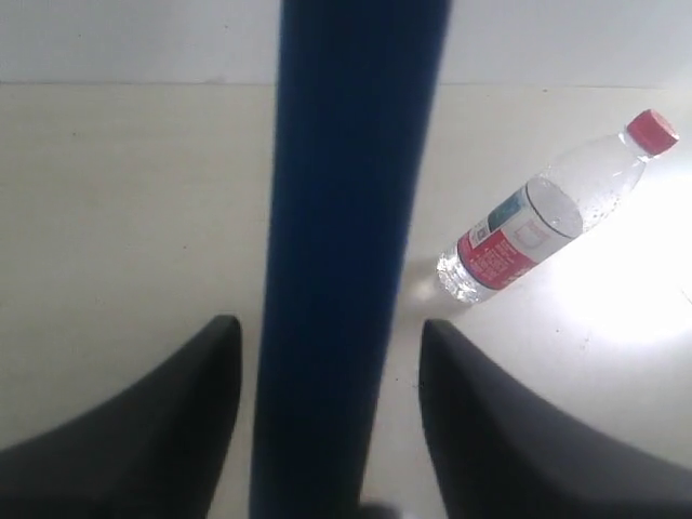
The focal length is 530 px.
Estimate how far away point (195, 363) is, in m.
0.090
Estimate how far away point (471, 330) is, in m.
0.507
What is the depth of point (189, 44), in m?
0.467
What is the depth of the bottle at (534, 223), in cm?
43.2
